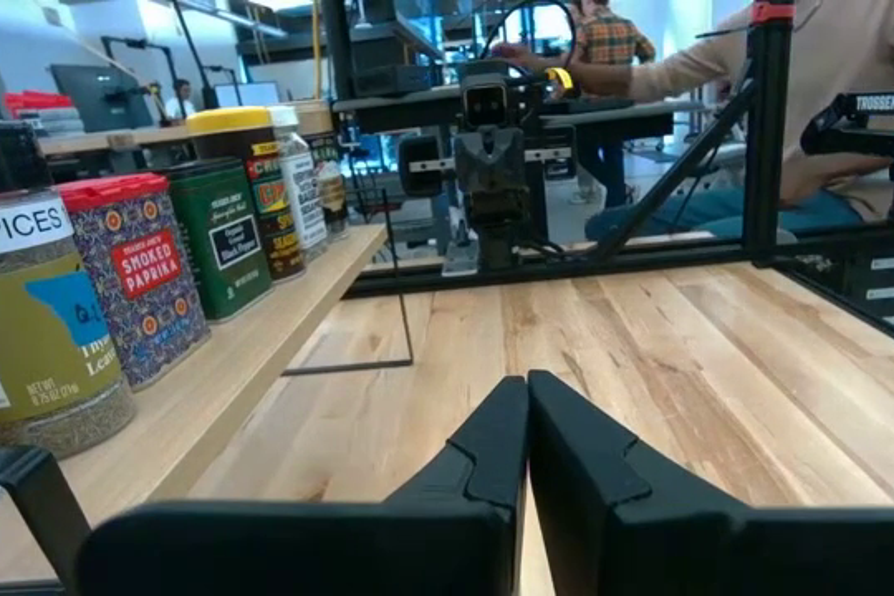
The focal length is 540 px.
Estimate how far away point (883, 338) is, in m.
0.48
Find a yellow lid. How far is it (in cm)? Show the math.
Location: (230, 118)
Edges: (188, 124), (268, 114)
Size in the image = √((268 - 188)² + (124 - 114)²) = 81 px
Actual size ≈ 4.6 cm
Distance from the camera = focal length × actual size / size in the image = 540 × 4.6 / 81 = 30.7 cm
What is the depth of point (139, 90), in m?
4.55
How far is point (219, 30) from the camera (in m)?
4.41
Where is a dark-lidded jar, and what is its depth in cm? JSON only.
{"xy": [35, 370], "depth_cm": 17.2}
